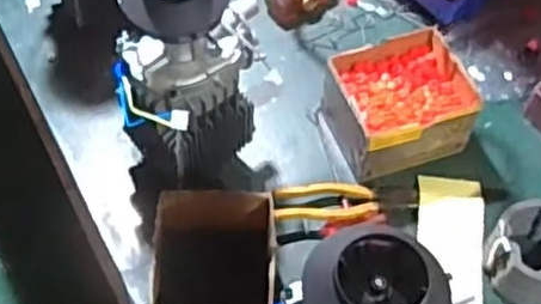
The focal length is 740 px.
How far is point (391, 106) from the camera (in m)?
0.911
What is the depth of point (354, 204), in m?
0.924
